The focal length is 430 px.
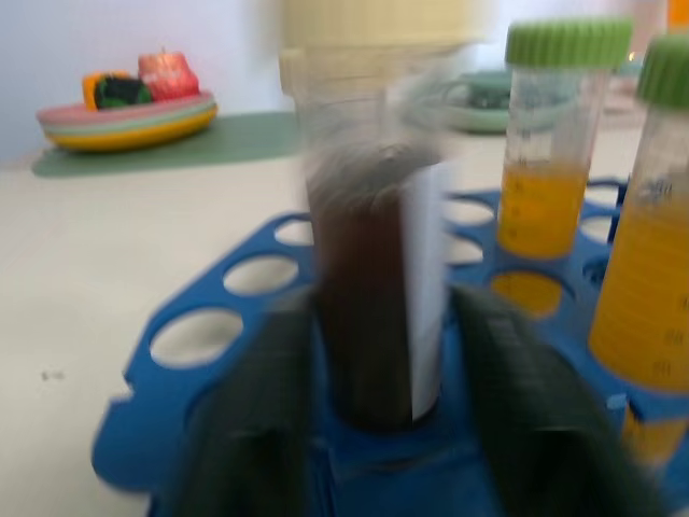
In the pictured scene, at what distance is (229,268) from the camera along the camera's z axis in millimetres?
166

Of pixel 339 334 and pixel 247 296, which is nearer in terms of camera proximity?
pixel 339 334

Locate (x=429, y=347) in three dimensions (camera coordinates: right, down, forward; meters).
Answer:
(0.018, 0.019, 0.092)

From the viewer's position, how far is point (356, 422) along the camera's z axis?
99mm

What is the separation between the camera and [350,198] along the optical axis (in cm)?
7.7

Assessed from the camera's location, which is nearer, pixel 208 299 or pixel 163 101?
pixel 208 299

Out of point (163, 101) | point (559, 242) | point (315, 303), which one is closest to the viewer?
point (315, 303)

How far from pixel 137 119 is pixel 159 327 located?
38.2 cm

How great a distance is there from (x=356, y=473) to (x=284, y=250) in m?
0.096

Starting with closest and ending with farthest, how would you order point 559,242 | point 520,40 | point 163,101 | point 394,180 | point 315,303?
point 394,180 → point 315,303 → point 520,40 → point 559,242 → point 163,101

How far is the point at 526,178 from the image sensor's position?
0.478 ft

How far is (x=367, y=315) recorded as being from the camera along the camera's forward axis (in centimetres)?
8.5

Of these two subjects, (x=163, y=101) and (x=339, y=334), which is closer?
(x=339, y=334)

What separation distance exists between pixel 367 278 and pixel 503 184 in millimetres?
97

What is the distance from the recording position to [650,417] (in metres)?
0.096

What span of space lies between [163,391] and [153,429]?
11mm

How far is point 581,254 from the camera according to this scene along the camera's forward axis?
15.6 cm

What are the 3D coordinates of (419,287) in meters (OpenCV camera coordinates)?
(0.015, 0.005, 0.083)

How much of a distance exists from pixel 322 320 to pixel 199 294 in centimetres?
7.3

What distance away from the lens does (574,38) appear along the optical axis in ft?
0.381

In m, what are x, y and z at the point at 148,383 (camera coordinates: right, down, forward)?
(-0.052, 0.033, 0.113)

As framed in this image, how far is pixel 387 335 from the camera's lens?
0.285ft

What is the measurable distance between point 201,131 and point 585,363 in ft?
1.709
